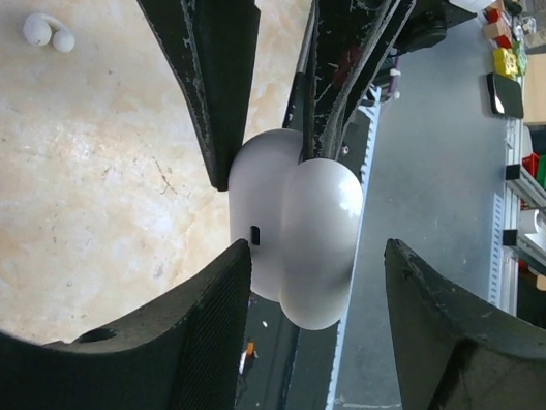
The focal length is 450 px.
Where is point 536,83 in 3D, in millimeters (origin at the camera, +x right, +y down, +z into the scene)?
(1546, -714, 2451)

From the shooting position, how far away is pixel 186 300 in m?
0.096

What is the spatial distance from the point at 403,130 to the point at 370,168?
92 mm

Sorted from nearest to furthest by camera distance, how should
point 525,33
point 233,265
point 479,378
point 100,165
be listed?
point 479,378 < point 233,265 < point 100,165 < point 525,33

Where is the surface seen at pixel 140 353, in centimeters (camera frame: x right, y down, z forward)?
(-1.8, 2.0, 6.3)

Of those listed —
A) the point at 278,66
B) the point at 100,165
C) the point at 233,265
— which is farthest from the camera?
the point at 278,66

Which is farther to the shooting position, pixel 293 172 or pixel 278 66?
pixel 278 66

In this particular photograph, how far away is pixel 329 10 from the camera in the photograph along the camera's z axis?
0.313ft

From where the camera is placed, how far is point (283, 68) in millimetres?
429

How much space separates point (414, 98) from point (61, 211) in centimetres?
45.4

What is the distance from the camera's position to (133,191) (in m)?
0.322

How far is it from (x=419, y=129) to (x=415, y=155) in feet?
0.128

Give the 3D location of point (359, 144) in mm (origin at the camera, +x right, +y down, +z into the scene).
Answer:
(97, -67, 489)

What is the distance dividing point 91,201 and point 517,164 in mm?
723

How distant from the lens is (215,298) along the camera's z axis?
0.329ft

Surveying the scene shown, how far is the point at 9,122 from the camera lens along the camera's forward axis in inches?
10.86

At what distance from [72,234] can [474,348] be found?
0.276m

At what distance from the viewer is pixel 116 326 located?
0.084 m

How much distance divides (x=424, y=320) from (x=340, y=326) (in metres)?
0.368

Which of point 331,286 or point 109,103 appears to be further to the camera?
point 109,103

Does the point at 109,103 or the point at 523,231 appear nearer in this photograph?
the point at 109,103

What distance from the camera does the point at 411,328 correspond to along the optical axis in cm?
10.3

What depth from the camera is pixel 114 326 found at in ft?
0.275
